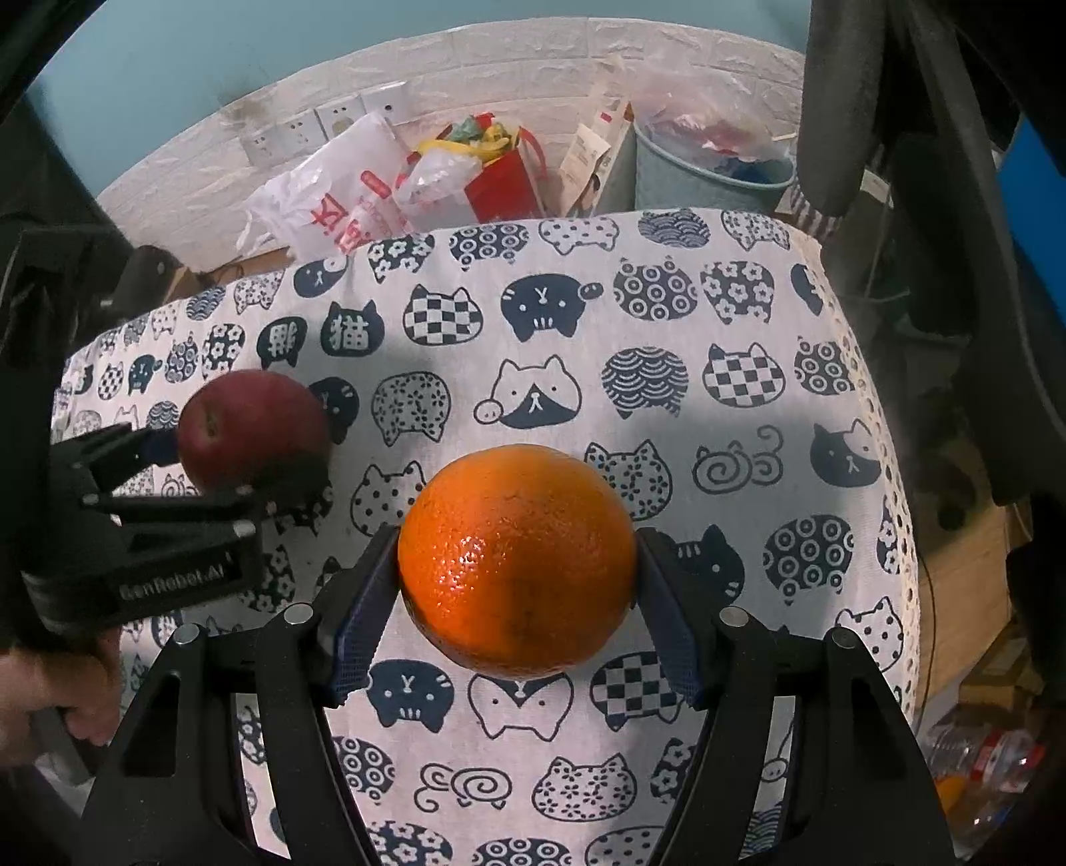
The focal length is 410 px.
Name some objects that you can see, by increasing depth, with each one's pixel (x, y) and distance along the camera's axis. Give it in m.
cat print tablecloth: [707, 364], 0.176 m
white plastic bag: [432, 197], 0.435 m
blue trash bin: [663, 180], 0.435 m
red bag: [506, 188], 0.471 m
white power socket: [392, 100], 0.483 m
white power socket: [335, 116], 0.494 m
white power socket: [302, 134], 0.510 m
white power socket: [262, 148], 0.517 m
white plastic bag: [339, 200], 0.517 m
cardboard box: [272, 260], 0.773 m

